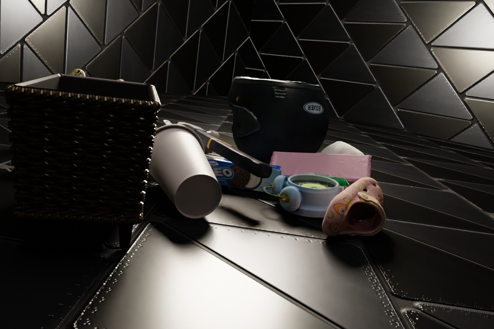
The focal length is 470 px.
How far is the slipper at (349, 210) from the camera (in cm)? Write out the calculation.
Edges: (323, 218), (386, 218)
Actual span parallel to the image plane: about 10.9 cm
Span in pixels = 386 - 323 = 63 px
Depth = focal length * actual span / span in pixels = 470 * 10.9 / 63 = 81.3 cm
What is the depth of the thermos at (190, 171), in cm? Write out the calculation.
Edges: (162, 126), (203, 217)
Actual span parallel to the image plane: about 18.7 cm
Span in pixels = sqrt((203 - 162)^2 + (217 - 126)^2) = 100 px
Depth = focal length * actual span / span in pixels = 470 * 18.7 / 100 = 87.9 cm
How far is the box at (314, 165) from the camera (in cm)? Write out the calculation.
Edges: (269, 164), (370, 168)
Actual span parallel to the image plane: about 23.4 cm
Span in pixels = sqrt((370 - 269)^2 + (168 - 164)^2) = 101 px
Depth = focal length * actual span / span in pixels = 470 * 23.4 / 101 = 108.9 cm
